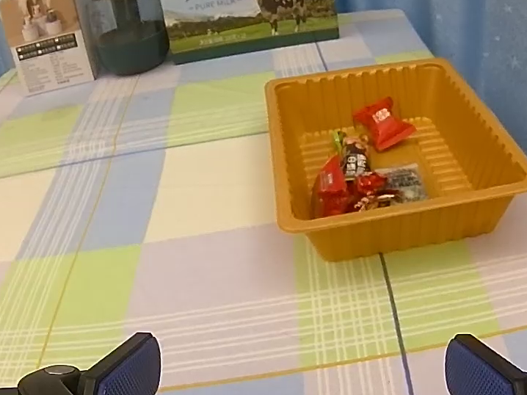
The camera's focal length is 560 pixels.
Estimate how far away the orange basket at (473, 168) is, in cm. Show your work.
Actual size ≈ 21.6 cm
Opposite edges: (273, 175), (512, 140)
Size in pixels = √((512 - 273)² + (175 - 140)²) = 242 px
Distance = focal length × actual size / size in pixels = 560 × 21.6 / 242 = 50.0 cm
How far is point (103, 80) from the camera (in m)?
0.859
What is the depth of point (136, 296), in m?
0.462
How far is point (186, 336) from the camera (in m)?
0.422
